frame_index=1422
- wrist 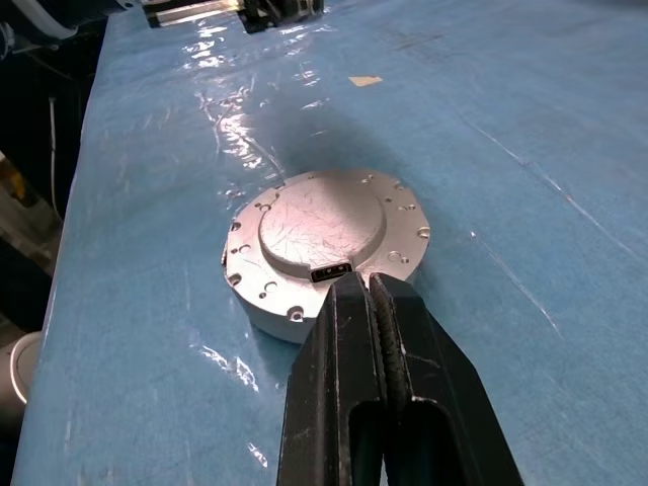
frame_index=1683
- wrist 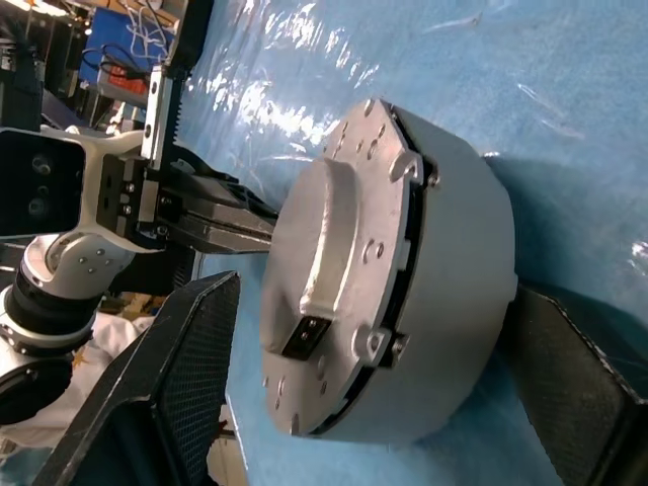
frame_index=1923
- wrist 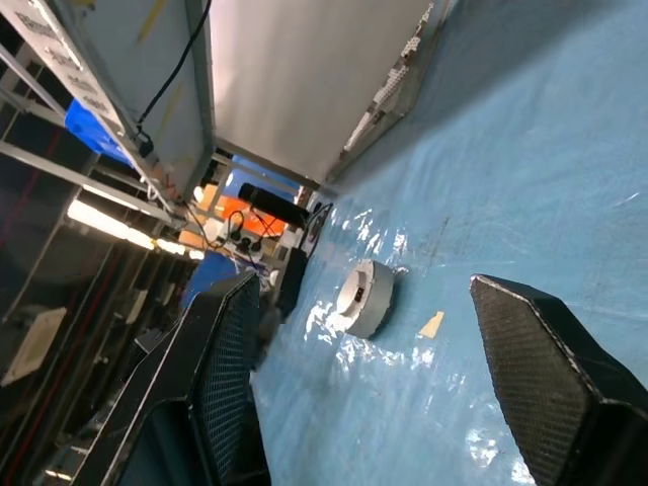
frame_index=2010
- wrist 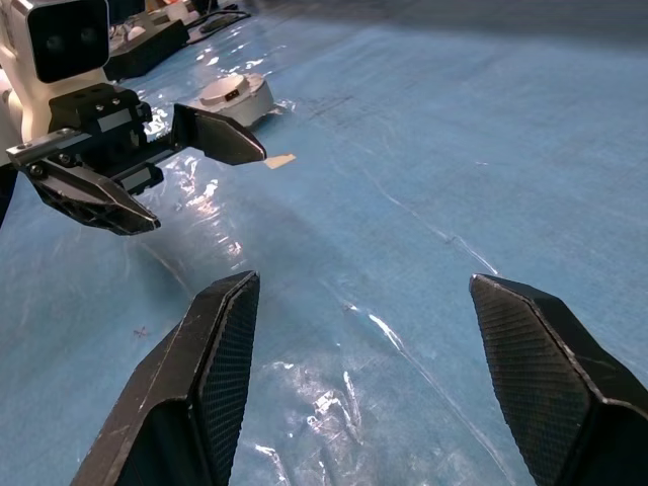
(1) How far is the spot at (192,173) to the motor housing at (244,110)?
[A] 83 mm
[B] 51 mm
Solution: A
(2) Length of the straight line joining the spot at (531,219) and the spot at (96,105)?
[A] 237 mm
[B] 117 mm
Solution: A
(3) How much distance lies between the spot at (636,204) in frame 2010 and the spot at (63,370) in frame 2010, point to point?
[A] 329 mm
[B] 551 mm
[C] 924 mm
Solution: A
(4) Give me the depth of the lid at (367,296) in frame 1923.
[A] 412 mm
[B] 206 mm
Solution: A
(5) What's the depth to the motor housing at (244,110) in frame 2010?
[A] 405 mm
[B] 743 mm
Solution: A
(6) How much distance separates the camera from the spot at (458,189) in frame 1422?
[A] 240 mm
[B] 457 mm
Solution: A
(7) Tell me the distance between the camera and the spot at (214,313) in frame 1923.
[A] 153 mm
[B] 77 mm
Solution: B
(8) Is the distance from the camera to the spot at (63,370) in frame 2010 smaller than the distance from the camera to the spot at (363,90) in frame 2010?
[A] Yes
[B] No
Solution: A
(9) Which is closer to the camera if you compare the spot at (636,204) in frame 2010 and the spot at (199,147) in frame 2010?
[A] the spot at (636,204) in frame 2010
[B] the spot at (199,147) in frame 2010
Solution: A
